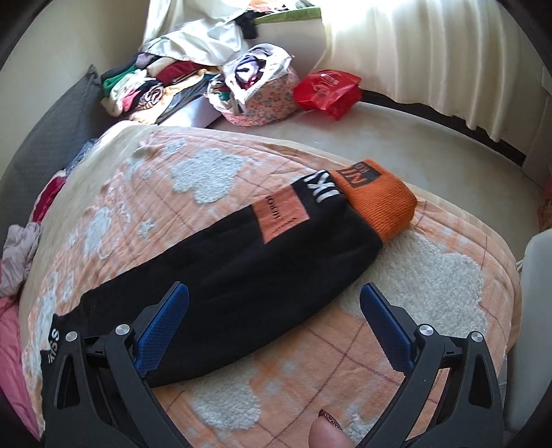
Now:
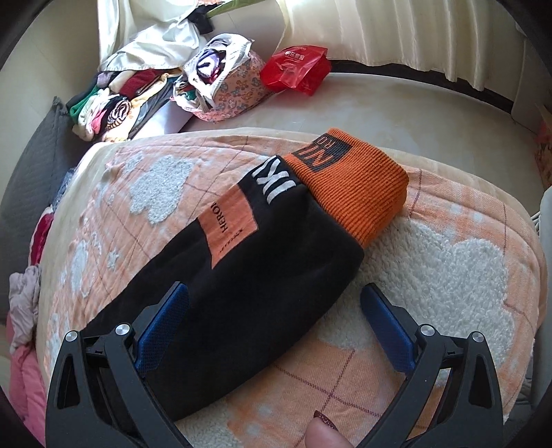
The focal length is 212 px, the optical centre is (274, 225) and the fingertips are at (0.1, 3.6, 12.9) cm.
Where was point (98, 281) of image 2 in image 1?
[123, 245]
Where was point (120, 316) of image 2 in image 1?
[150, 280]
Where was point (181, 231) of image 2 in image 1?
[233, 213]
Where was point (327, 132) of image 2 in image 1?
[364, 161]
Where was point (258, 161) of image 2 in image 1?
[305, 171]
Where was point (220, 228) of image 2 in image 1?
[273, 215]
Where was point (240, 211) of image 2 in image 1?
[292, 205]
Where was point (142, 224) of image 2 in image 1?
[186, 202]
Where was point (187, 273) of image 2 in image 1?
[237, 246]
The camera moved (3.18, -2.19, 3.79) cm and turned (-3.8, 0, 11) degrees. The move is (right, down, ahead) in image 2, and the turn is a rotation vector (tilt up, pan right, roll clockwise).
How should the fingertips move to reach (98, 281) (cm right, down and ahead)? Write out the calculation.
In image 1: (123, 245)
Lens distortion: too large to triangulate
Estimated depth ~ 19.5 cm
Right of the camera ~ -22.5 cm
Down from the camera ~ 7.1 cm
Offset = (right, down, depth) - fingertips = (-22.5, 7.1, 19.5) - (0.1, 3.6, 12.9) = (-22.6, 3.5, 6.6) cm
Would the fingertips close on that exact spot? no
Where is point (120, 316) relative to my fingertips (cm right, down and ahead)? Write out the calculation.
In image 1: (150, 280)
Lens distortion: too large to triangulate
Estimated depth ~ 15.1 cm
Right of the camera ~ -14.9 cm
Down from the camera ~ 8.8 cm
Offset = (right, down, depth) - fingertips = (-14.9, 8.8, 15.1) - (0.1, 3.6, 12.9) = (-15.0, 5.2, 2.2) cm
Would the fingertips close on that exact spot? no
